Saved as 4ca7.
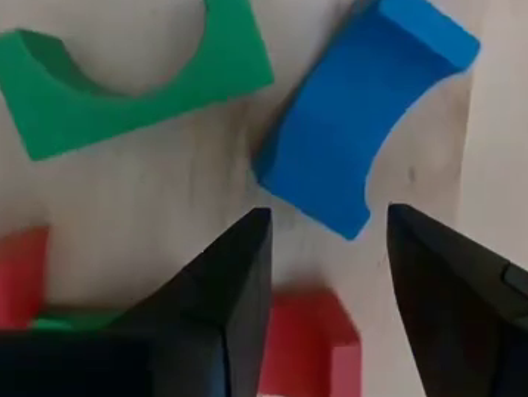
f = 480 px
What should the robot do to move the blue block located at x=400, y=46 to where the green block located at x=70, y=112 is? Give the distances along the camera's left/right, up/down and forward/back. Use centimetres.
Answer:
Left: 7.9 cm, down: 1.8 cm, back: 1.2 cm
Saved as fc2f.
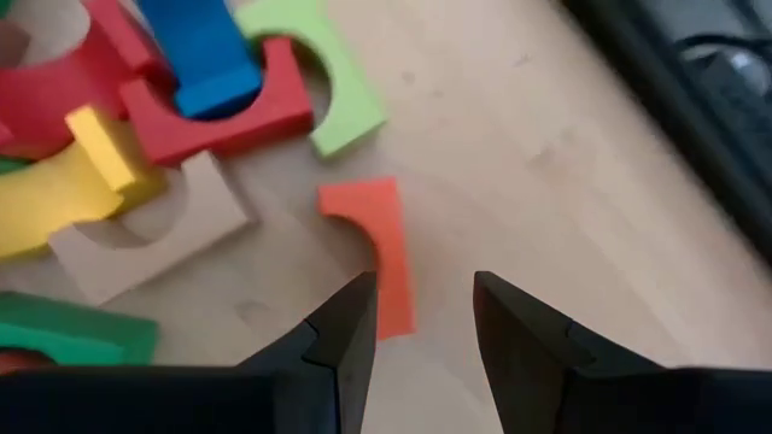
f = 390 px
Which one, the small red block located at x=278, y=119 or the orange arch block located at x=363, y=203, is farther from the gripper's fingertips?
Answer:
The small red block
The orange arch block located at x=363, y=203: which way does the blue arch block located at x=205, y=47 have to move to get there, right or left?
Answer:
Right
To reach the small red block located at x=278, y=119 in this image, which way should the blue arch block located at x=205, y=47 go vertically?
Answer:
Down
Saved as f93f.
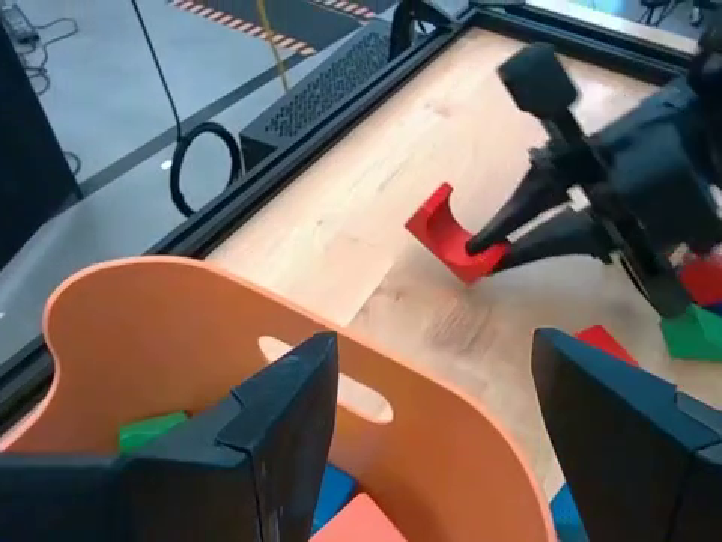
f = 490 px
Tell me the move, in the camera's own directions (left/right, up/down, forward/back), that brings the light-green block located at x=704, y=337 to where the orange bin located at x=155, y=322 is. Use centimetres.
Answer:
Left: 29.3 cm, up: 2.1 cm, back: 11.4 cm
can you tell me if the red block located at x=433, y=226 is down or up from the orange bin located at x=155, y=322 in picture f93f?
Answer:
Up
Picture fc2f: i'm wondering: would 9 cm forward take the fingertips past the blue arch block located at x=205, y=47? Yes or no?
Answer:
Yes
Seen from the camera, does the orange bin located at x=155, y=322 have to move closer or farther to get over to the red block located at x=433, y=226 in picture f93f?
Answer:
Farther
